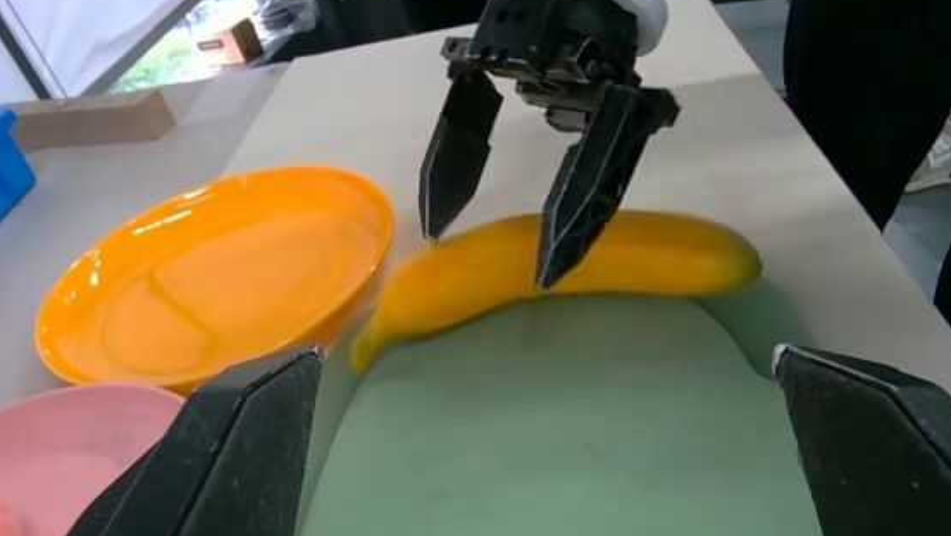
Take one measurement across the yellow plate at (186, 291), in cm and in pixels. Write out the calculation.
Real size ≈ 18.8 cm
Endpoints: (37, 343), (392, 221)
Apparent size = sqrt((392 - 37)^2 + (343 - 221)^2) = 375 px
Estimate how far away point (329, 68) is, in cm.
66.2
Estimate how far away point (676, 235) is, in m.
0.277
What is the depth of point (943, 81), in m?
0.724
